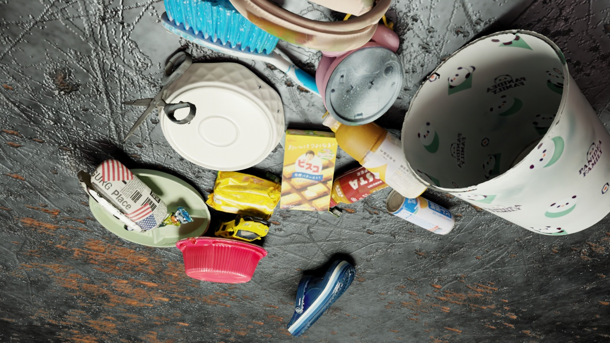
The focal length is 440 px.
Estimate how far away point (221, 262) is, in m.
0.879
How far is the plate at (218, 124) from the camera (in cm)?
69.4
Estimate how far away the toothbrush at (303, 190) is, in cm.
84.4
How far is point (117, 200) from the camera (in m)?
0.743
